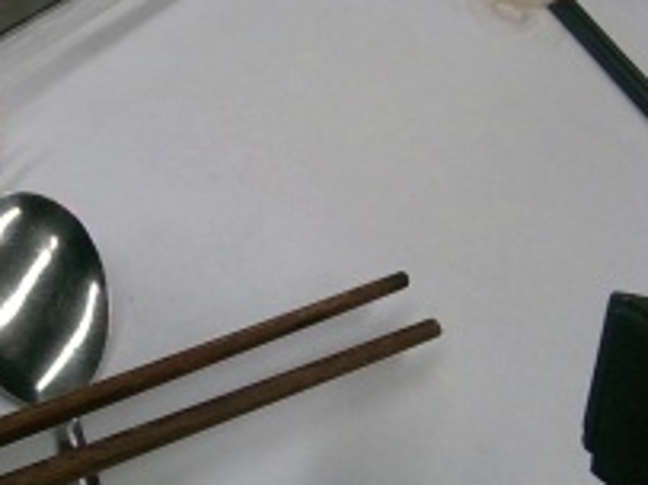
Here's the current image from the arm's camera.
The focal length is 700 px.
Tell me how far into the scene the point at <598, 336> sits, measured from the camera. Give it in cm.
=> 20.1 centimetres
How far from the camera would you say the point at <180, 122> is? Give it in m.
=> 0.218 metres
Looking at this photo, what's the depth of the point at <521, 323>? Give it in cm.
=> 19.7 centimetres
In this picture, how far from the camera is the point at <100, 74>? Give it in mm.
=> 224 millimetres
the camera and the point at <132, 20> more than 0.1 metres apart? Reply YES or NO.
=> YES
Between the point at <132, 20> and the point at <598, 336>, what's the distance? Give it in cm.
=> 18.5 centimetres
